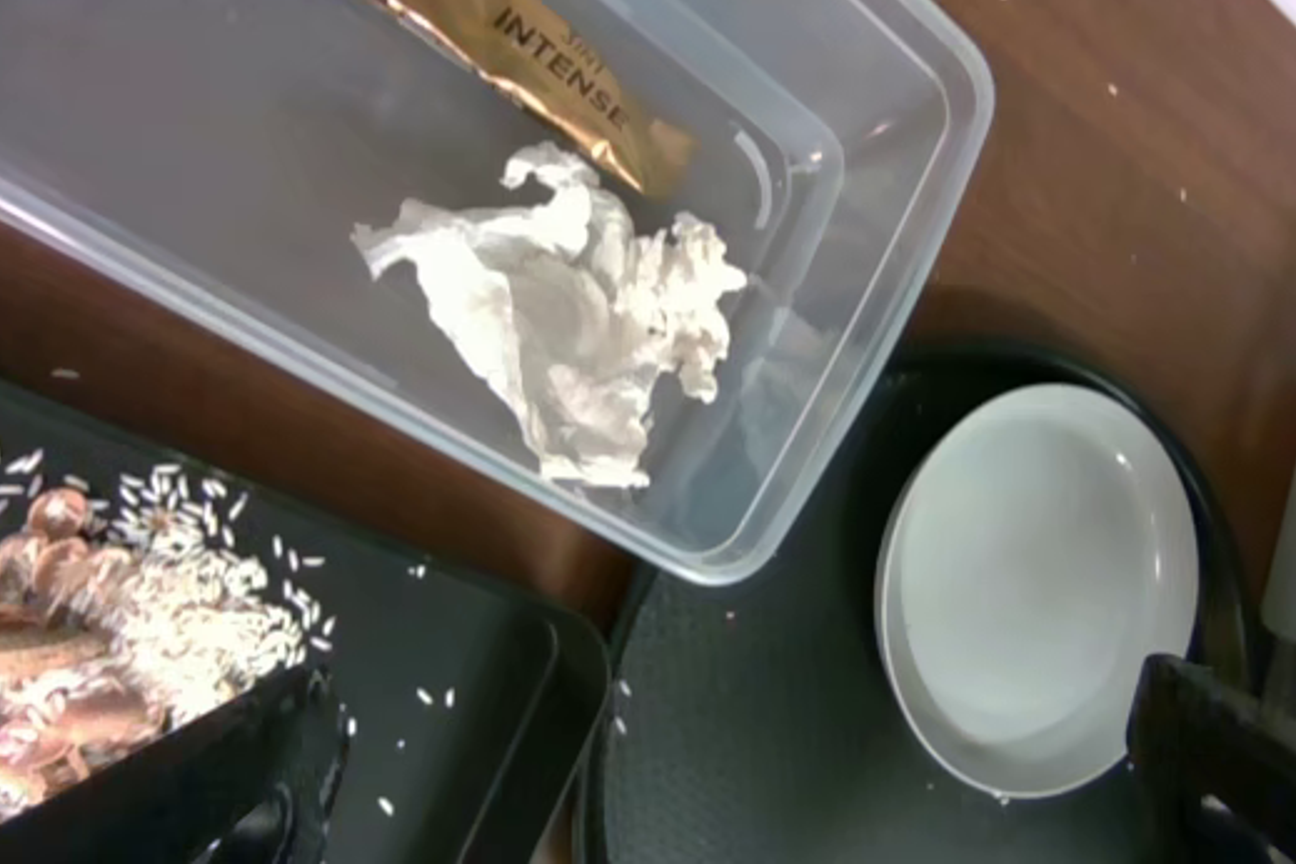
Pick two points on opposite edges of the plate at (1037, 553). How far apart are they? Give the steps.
Real size ~ 18.7 cm
Edge pixels: (935, 758), (1134, 415)
Apparent size = sqrt((1134 - 935)**2 + (758 - 415)**2) = 397 px
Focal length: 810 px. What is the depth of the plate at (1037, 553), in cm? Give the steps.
Depth = focal length * real size / apparent size = 810 * 18.7 / 397 = 38.2 cm
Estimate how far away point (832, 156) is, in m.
0.34
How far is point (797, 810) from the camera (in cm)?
33.7
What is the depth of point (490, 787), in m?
0.29
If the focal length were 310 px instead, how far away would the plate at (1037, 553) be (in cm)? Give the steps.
Depth = focal length * real size / apparent size = 310 * 18.7 / 397 = 14.6 cm
